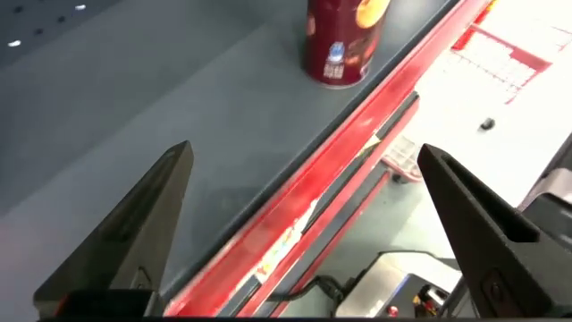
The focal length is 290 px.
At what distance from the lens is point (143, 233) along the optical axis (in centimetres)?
8.1

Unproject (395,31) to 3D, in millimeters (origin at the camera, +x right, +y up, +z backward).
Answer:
(114, 137, -299)

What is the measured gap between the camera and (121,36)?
1.006ft

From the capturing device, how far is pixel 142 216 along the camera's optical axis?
0.275 feet

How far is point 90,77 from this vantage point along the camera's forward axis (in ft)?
0.926

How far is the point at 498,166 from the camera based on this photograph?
50.80 inches

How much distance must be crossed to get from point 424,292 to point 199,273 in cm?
91.0

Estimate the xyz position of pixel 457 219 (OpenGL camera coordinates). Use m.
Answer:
(0.058, -0.018, -0.097)

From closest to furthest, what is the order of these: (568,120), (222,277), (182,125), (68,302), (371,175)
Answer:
(68,302) < (222,277) < (182,125) < (371,175) < (568,120)

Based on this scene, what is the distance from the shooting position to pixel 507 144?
1.344 m

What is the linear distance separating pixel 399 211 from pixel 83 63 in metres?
1.175

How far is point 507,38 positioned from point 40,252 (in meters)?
0.823

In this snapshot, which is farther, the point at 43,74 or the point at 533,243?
the point at 43,74

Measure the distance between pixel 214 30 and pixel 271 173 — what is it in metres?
0.179

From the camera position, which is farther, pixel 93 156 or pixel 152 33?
pixel 152 33

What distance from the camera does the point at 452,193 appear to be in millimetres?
100

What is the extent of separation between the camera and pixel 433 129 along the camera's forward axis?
1301 millimetres

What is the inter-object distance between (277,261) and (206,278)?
0.413m

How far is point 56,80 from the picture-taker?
0.280 meters

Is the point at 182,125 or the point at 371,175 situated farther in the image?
the point at 371,175

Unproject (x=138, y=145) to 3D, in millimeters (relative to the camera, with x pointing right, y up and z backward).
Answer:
(-124, 17, -248)

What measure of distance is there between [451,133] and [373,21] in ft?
4.272

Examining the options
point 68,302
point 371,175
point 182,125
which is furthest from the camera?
point 371,175
